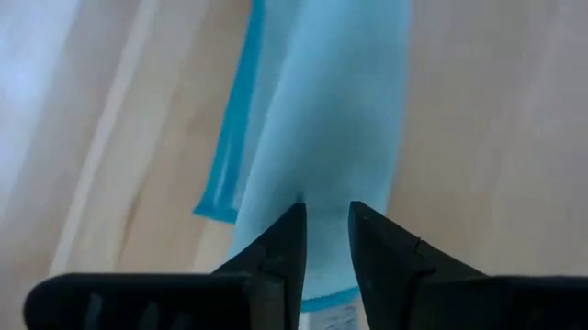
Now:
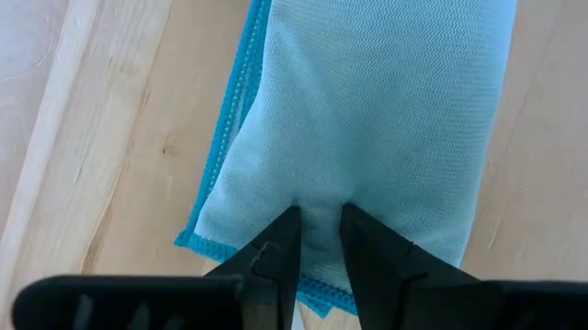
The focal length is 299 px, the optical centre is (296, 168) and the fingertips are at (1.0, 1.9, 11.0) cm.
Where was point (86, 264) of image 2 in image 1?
[129, 218]
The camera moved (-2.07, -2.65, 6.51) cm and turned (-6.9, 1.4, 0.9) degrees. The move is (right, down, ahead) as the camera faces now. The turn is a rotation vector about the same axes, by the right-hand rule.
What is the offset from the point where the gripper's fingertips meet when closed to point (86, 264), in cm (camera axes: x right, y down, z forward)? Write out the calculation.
Match in image 1: (129, 218)
Lens distortion: small
With the camera's turn undone = (129, 218) rotated by (6.9, -1.4, -0.9) degrees = (122, 185)
Shift in y = 185 - 264 = -79 px
Pixels from centre = 185 - 168 = 17 px
Depth = (focal length * move down - pixels from centre * move ahead) / shift = (299 * (-2.65) - 17 * 6.51) / (-79) = (-792.35 - 110.67) / (-79) = -903.02 / (-79) = 11.4 cm
Right of the camera = (x - centre x) * depth / focal length = (86 - 296) * 11.4 / 299 = -8.0 cm
Down from the camera = (y - centre y) * depth / focal length = (264 - 168) * 11.4 / 299 = 3.7 cm
Offset = (right, down, depth) - fingertips = (-8.0, 3.7, 11.4) - (1.0, 1.9, 11.0) = (-9.0, 1.8, 0.4) cm
Is that point where the fingertips would close? no
